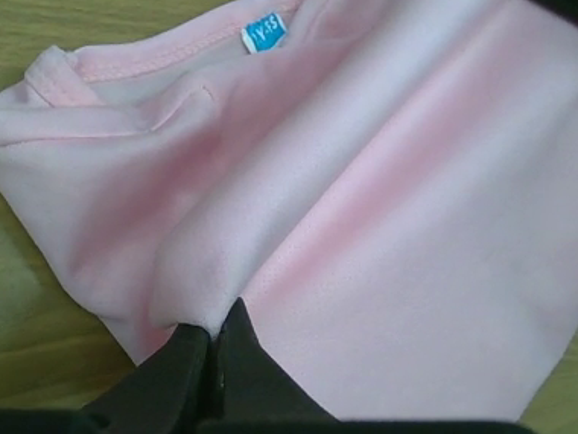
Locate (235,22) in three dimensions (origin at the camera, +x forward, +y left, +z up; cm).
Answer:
(24.5, 2.2, 7.9)

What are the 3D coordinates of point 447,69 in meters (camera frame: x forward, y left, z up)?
(0.198, -0.051, 0.048)

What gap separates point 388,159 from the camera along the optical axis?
0.176 m

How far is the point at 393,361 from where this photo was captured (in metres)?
0.176

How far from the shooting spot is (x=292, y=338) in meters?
0.156

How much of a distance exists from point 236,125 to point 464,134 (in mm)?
74

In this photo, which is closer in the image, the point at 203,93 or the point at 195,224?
the point at 195,224

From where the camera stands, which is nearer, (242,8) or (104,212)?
(104,212)

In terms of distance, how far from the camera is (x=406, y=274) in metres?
0.176

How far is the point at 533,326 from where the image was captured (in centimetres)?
20.6

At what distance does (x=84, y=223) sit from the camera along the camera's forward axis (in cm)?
18.0

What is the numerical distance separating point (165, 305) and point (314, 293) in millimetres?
45

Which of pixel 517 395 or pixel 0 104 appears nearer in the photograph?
pixel 0 104

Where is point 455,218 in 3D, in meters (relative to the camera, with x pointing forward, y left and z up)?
(0.186, -0.050, -0.001)

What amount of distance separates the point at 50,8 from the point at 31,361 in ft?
0.402

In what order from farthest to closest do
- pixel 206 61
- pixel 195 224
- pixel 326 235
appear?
1. pixel 206 61
2. pixel 326 235
3. pixel 195 224

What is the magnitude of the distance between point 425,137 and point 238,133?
0.201 feet

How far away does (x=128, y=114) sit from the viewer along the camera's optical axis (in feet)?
0.625

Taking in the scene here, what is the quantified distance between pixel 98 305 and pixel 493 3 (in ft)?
0.585

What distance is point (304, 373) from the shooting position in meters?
0.159

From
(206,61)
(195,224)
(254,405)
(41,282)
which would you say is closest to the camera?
(254,405)

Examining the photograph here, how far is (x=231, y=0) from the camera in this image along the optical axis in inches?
9.98

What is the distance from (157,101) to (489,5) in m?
0.127
